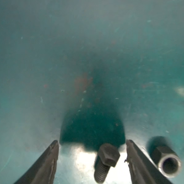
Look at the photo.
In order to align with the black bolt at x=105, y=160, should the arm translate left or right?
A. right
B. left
A. right
